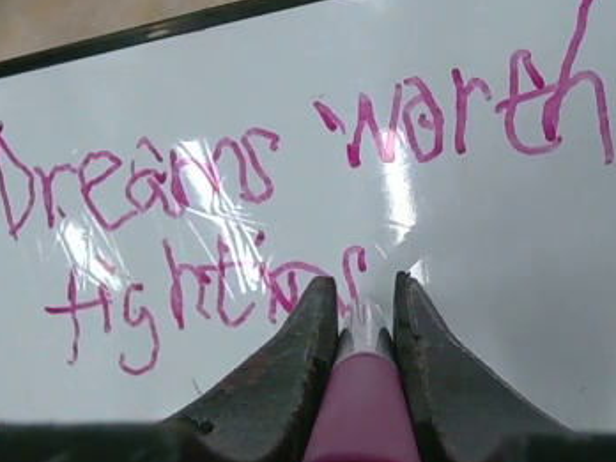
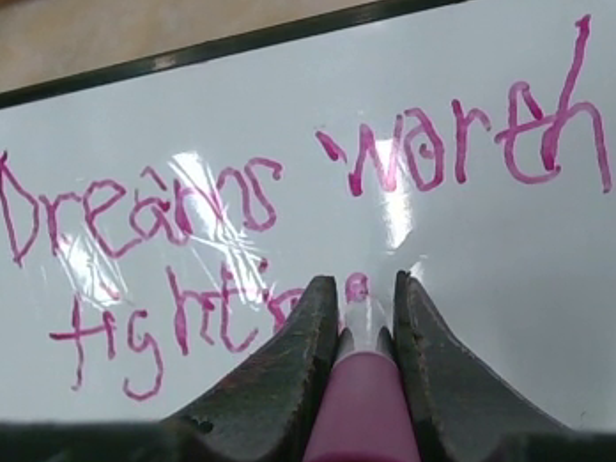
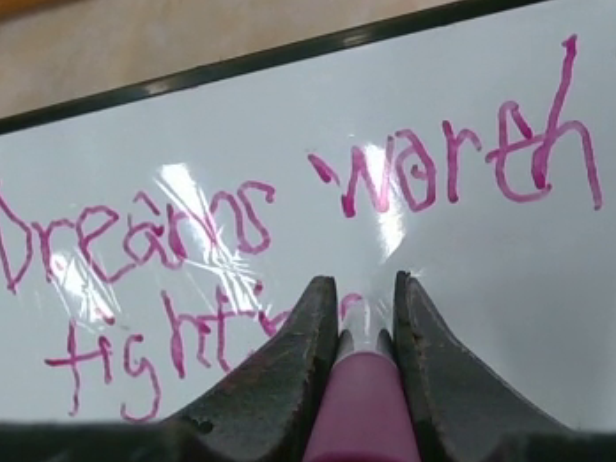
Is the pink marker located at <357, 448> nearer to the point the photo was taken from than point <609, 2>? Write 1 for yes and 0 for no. 1
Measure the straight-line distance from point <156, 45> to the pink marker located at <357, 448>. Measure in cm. About 43.7 cm
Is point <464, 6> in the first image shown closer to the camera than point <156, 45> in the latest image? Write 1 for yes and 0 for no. 1
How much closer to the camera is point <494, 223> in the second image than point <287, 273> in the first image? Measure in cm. 3.2 cm
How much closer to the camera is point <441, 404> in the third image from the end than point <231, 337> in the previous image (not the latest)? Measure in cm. 16.4 cm
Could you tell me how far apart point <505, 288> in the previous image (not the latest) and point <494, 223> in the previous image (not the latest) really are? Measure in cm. About 2.0 cm
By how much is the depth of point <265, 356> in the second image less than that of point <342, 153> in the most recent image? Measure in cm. 10.3 cm
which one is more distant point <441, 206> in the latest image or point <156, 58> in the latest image Point <156, 58> in the latest image
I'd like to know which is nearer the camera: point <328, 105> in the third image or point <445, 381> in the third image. Point <445, 381> in the third image
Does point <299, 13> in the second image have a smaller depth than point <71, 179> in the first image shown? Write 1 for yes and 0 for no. 0
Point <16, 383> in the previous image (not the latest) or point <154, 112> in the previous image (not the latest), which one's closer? Point <154, 112> in the previous image (not the latest)
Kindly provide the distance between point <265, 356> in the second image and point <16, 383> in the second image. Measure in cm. About 22.0 cm
